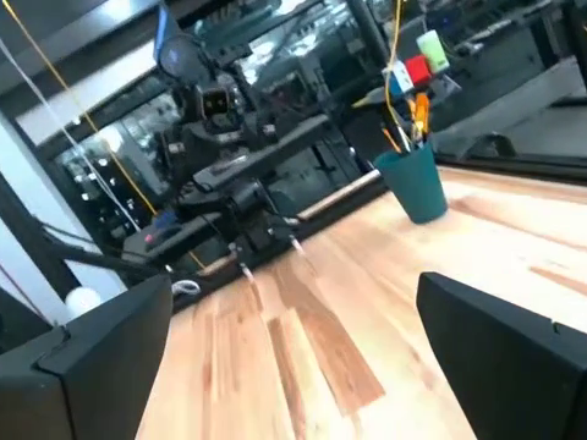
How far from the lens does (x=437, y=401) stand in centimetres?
31.2

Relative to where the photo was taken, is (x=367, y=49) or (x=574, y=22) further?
(x=367, y=49)

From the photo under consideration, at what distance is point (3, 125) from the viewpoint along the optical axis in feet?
10.781

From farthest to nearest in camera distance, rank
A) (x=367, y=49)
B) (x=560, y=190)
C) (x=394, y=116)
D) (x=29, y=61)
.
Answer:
(x=367, y=49)
(x=29, y=61)
(x=394, y=116)
(x=560, y=190)

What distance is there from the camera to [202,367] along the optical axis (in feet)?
1.735

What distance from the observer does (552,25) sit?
407.9cm

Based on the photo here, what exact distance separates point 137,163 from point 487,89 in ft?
11.551

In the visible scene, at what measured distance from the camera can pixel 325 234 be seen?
0.752 meters

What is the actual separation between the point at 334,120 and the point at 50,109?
268.1 cm

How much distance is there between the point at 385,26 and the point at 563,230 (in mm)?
3905

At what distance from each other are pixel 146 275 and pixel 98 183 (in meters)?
3.364

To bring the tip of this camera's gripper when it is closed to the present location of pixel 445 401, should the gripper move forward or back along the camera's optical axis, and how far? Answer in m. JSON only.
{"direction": "forward", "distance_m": 0.199}

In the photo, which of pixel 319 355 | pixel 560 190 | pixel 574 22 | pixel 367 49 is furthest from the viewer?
pixel 367 49

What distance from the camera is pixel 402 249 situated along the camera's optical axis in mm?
554

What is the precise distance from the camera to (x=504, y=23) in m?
2.405

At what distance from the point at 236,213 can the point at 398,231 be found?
11.46 inches

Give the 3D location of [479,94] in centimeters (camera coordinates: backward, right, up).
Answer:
(-405.0, 183.9, 124.3)

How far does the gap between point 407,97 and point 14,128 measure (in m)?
3.325

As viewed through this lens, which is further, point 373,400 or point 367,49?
point 367,49

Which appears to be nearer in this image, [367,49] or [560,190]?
[560,190]

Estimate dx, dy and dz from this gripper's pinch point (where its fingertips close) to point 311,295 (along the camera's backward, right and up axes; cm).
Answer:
(-45.5, 2.2, -8.8)

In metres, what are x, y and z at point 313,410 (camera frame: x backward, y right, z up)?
(-0.364, 0.018, -0.174)

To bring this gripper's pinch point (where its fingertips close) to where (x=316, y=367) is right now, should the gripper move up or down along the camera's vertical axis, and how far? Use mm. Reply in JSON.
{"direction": "down", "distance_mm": 136}

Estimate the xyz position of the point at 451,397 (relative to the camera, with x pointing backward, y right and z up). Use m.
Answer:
(-0.309, 0.120, -0.135)

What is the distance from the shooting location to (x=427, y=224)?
58.7 centimetres

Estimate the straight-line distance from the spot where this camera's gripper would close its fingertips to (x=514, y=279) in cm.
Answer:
35.6

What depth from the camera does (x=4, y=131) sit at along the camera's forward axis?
327.8 cm
